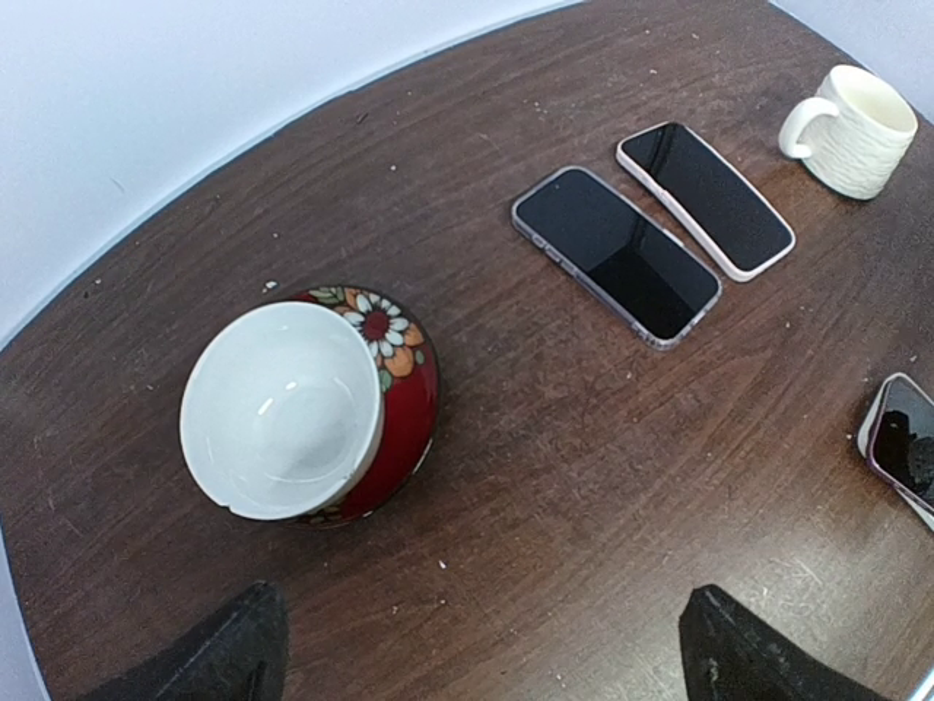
- From which side should air be blown at the phone case at pixel column 631, row 167 to move it toward the photo's middle, right or left?
= right
- Of the two upright gridlines in a rule-of-thirds overlay, which one, left or right, is closer to the cream mug at pixel column 851, row 132?
= right
